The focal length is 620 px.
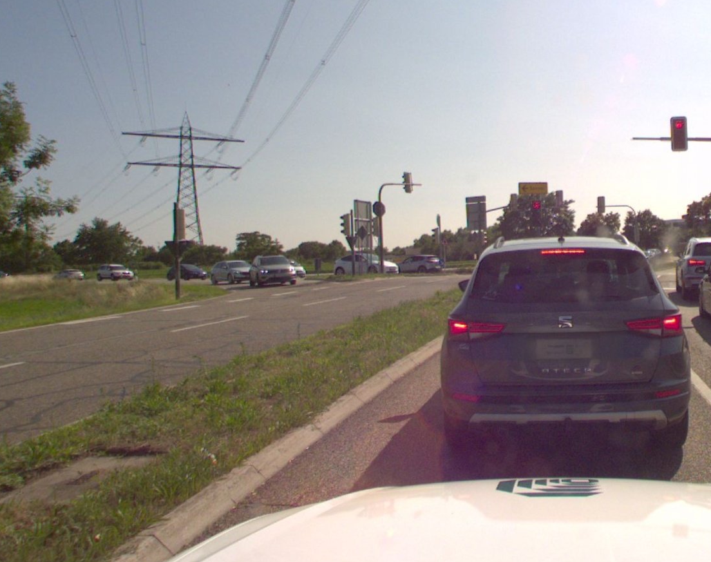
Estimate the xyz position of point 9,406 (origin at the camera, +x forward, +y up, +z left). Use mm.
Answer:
(7359, -1157, 3111)

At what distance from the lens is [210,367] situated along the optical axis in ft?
29.9

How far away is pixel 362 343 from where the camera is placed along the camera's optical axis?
9.24 metres

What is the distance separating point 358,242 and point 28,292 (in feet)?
93.1

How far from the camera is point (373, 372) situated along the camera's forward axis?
735cm

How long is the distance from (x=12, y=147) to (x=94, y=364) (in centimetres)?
806

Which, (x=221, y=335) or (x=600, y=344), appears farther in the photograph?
(x=221, y=335)

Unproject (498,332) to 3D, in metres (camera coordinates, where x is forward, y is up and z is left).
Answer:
(4.10, -0.35, -0.97)

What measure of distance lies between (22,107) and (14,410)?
11702mm

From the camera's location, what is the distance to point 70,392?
8.06m

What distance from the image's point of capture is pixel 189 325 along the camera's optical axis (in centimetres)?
1495

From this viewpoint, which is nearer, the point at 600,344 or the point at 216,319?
the point at 600,344

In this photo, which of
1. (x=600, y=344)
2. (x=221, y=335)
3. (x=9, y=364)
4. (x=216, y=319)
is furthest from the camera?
(x=216, y=319)

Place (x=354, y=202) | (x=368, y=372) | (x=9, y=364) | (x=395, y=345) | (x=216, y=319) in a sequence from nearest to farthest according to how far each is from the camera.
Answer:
(x=368, y=372), (x=395, y=345), (x=9, y=364), (x=216, y=319), (x=354, y=202)

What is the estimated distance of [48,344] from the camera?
12.6 m

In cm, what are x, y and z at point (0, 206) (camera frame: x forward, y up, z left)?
(1643, 168, 726)

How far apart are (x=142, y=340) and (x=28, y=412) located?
17.1ft

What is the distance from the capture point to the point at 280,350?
357 inches

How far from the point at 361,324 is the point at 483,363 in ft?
23.4

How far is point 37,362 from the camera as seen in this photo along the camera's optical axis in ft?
34.5

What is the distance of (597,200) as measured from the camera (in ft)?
156

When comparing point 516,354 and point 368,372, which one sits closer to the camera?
point 516,354

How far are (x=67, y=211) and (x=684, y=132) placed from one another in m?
20.1
